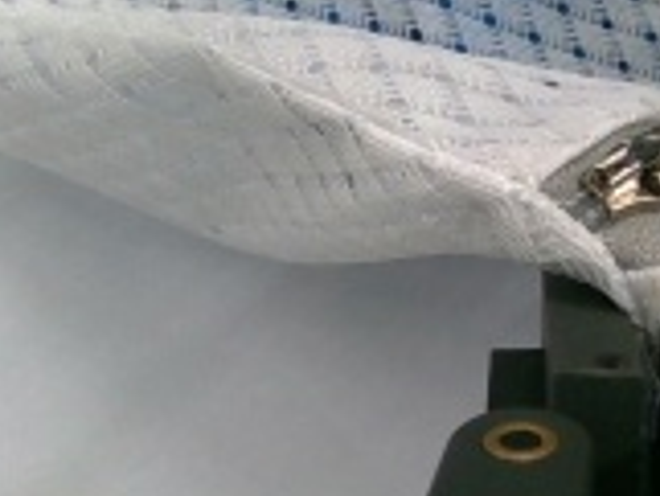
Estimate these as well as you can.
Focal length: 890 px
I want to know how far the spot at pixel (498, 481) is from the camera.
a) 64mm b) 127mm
a

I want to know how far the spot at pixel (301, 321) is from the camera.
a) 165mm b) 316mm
a

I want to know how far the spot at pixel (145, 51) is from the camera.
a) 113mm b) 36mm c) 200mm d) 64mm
a

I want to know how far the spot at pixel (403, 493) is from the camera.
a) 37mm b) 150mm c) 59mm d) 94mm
b

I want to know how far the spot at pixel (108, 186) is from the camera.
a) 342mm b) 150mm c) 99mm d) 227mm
b

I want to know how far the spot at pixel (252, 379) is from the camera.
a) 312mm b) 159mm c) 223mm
b

